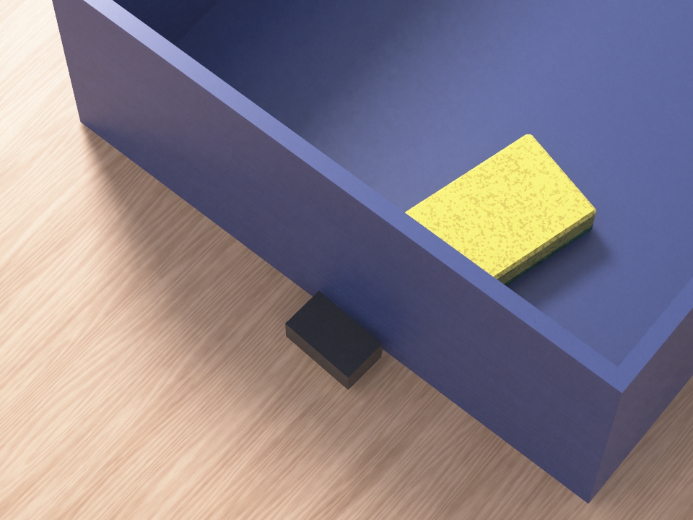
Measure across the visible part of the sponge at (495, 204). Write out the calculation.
True size ≈ 7.1 cm
Edge pixels: (472, 169), (536, 265)
Size in pixels = √((536 - 472)² + (265 - 169)²) = 115 px
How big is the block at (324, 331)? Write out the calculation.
True size ≈ 5.4 cm
Edge pixels: (298, 309), (367, 369)
Size in pixels = √((367 - 298)² + (369 - 309)²) = 91 px
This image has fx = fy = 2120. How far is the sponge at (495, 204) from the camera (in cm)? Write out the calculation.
Distance from the camera = focal length · true size / size in pixels = 2120 · 7.1 / 115 = 130.9 cm
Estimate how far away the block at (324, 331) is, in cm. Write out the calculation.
Distance from the camera = focal length · true size / size in pixels = 2120 · 5.4 / 91 = 125.8 cm
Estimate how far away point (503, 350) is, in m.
1.144
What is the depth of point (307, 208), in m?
1.184
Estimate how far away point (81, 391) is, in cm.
126.2
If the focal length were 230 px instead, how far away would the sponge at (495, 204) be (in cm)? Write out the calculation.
Distance from the camera = focal length · true size / size in pixels = 230 · 7.1 / 115 = 14.2 cm
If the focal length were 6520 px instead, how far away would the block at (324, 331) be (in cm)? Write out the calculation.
Distance from the camera = focal length · true size / size in pixels = 6520 · 5.4 / 91 = 386.9 cm
